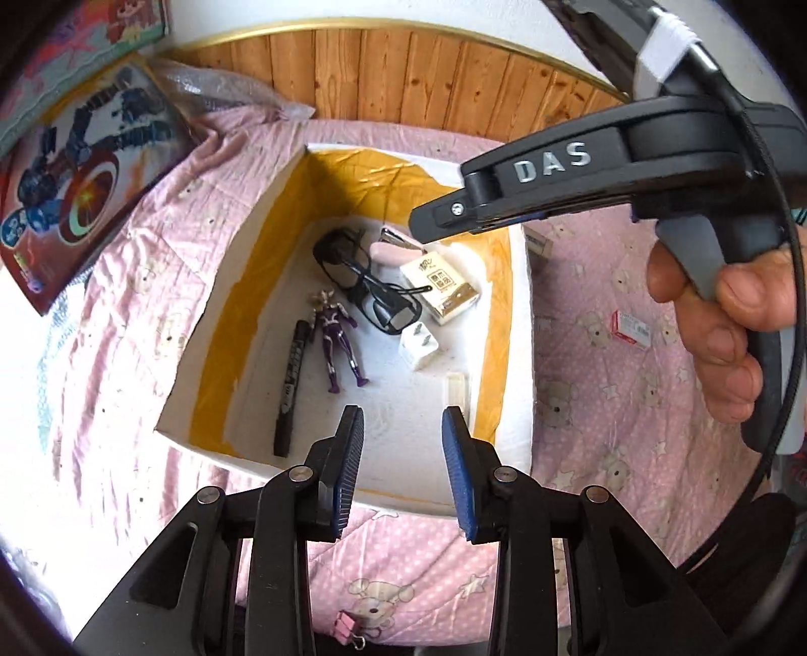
Q: Let's figure out how wide the white plug is. Measure in millimetres.
A: 36
Q: From this vantage point, how far off is the black marker? Measure in millimetres.
A: 273
Q: Tell me which of the small red-and-white box near (x=631, y=328) and the white box near (x=520, y=323) is more distant from the lens.
A: small red-and-white box
